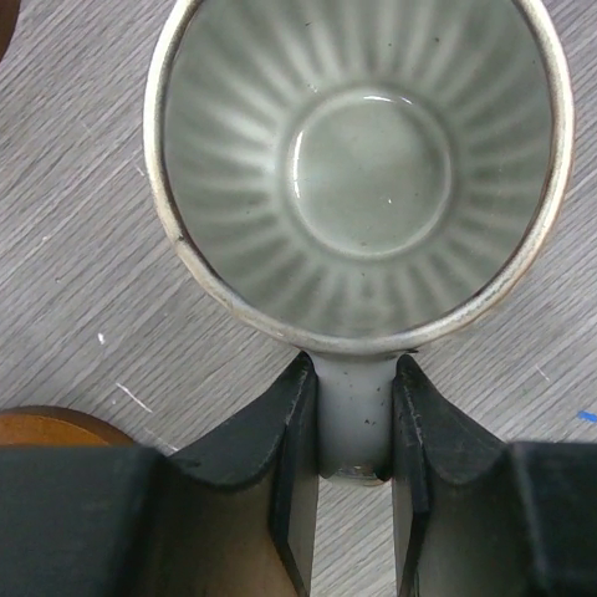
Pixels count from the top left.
1. Determine whether the gripper is lined up with the ribbed silver-grey mug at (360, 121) to a tolerance of 30 mm.
No.
2. I need to know whether the handle at (352, 378) is less than 14 mm from the hand's fingertips.
No.
